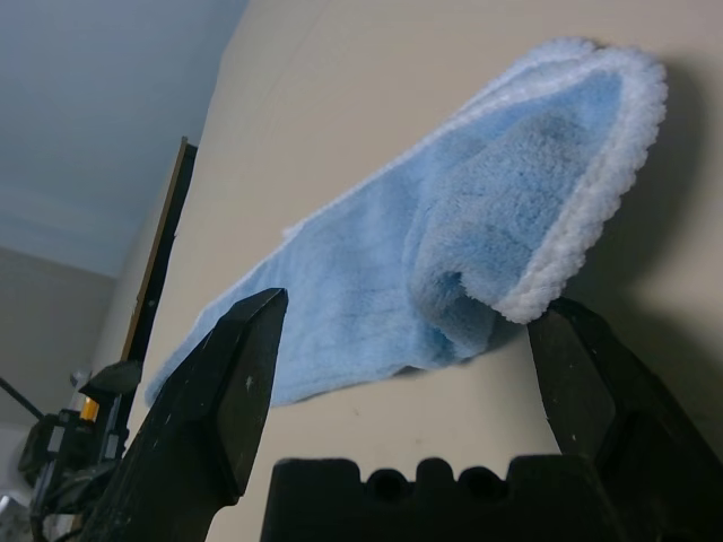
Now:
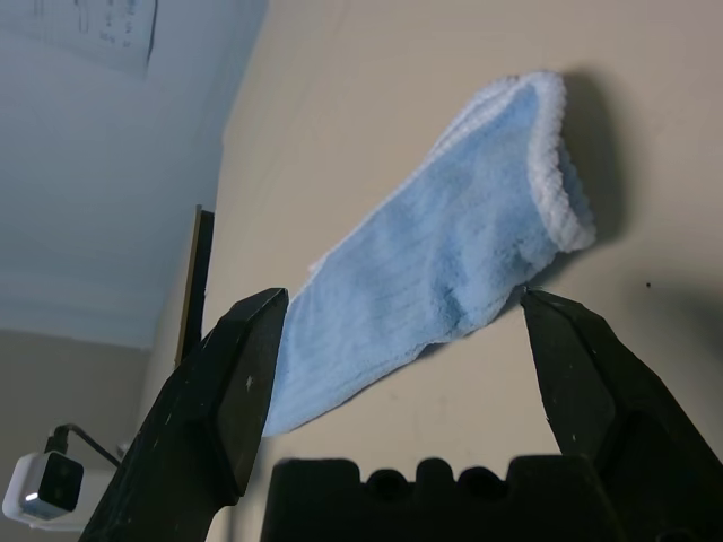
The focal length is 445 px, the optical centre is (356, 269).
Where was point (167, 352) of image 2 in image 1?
[132, 288]
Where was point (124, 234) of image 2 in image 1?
[103, 156]
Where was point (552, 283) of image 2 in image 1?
hidden
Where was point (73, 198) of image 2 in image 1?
[51, 107]
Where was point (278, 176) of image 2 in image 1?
[268, 120]
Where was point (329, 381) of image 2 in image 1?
[282, 373]
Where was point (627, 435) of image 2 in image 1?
on the gripper
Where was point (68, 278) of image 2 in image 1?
[37, 193]
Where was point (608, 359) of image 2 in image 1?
on the gripper
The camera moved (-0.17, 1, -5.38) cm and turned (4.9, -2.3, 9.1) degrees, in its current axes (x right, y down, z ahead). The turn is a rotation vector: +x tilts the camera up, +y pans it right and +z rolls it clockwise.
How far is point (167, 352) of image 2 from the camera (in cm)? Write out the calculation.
Match in image 1: (132, 288)
Lens distortion: small
Corrected for the turn = (132, 288) rotated by (-4.9, 2.3, -9.1) degrees = (160, 359)
Disparity in x = 160 - 167 = -7 px, too small to triangulate
Depth by eye ≈ 155.9 cm
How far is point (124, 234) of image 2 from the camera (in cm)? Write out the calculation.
Match in image 1: (103, 156)
Lens distortion: small
Corrected for the turn = (103, 156) rotated by (-4.9, 2.3, -9.1) degrees = (118, 236)
Disparity in x = 118 - 124 = -6 px, too small to triangulate
Depth by eye ≈ 202.2 cm
